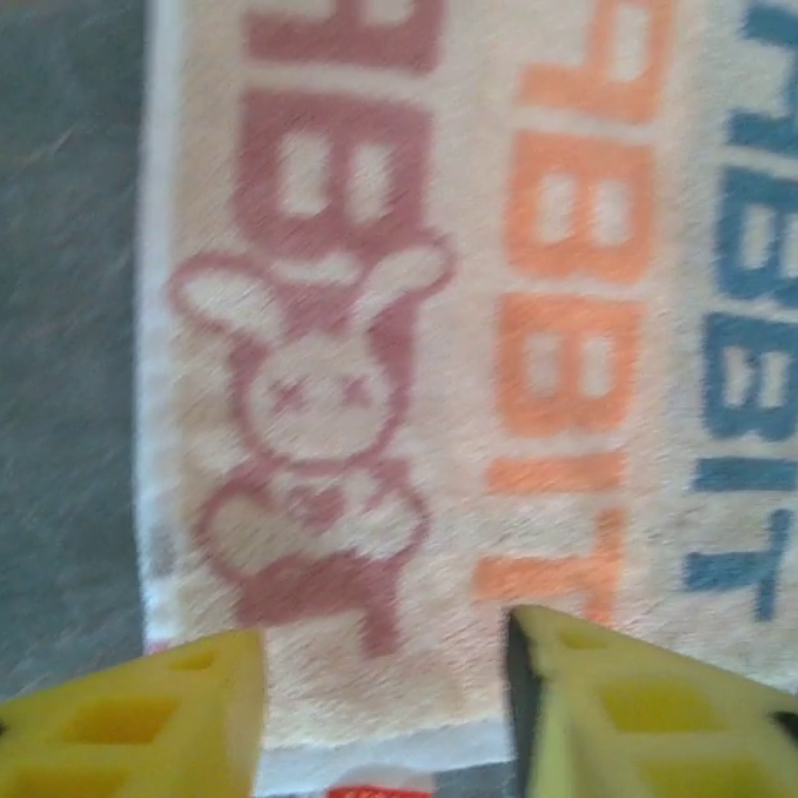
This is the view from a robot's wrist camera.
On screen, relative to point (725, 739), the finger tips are higher.
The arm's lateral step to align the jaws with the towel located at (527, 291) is 35 millimetres to the right.
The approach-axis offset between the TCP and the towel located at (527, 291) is 87 millimetres.
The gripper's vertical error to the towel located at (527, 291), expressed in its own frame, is 26 millimetres up.
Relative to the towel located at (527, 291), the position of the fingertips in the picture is lower.
